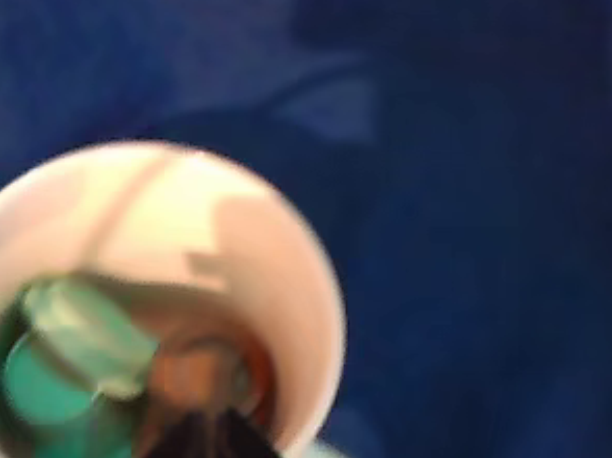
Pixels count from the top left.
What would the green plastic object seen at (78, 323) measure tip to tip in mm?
34 mm.
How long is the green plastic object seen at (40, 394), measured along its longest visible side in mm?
20 mm.
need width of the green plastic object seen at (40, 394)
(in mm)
14 mm.
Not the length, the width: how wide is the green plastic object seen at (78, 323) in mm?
19 mm.
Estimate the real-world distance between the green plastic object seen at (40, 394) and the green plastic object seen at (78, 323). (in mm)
17 mm.
